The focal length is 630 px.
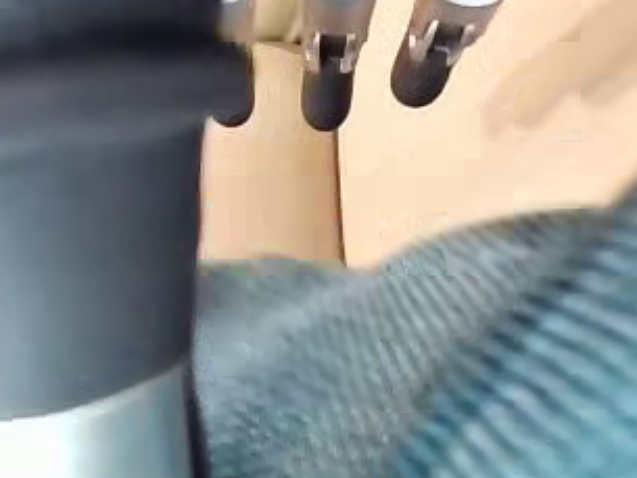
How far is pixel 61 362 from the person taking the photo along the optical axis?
0.164ft

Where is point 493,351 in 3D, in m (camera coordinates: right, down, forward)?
(0.019, 0.013, 0.072)

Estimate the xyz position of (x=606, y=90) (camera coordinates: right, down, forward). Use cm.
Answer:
(9.4, -4.9, 22.5)

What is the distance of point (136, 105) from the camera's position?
0.050 m

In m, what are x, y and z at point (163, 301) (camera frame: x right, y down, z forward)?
(-0.014, 0.006, 0.056)

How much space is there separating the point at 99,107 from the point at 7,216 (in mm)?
11

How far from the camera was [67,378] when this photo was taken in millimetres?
51

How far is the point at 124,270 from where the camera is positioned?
0.171ft

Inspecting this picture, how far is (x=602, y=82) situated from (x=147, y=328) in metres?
0.212

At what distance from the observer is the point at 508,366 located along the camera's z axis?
2.74 inches

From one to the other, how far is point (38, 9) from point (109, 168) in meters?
0.013

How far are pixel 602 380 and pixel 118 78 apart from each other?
5.2 centimetres

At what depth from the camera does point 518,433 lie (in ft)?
0.213

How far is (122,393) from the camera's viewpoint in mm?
53

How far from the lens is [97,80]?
0.048m

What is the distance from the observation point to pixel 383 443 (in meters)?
0.074
